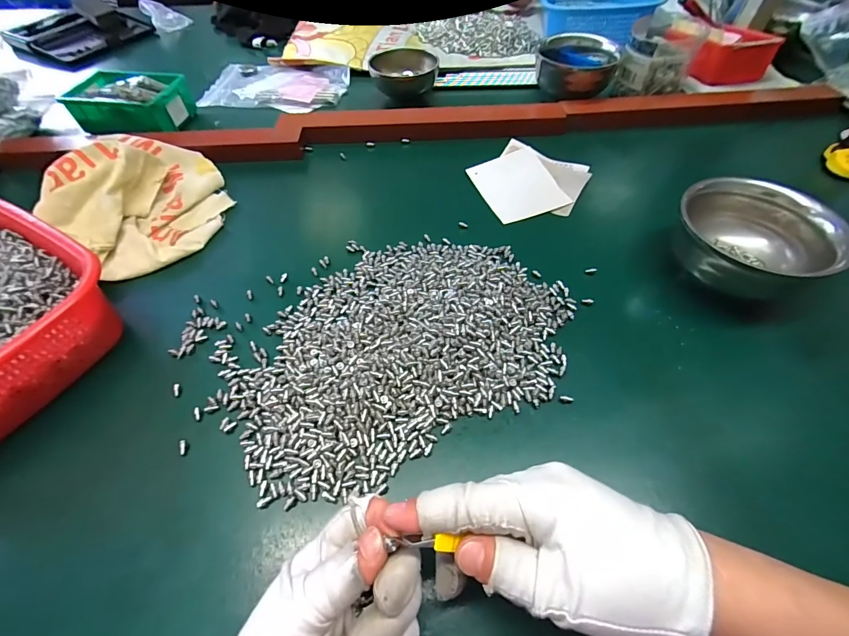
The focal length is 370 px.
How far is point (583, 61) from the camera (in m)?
0.54
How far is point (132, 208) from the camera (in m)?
0.39
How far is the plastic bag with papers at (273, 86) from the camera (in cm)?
63.2
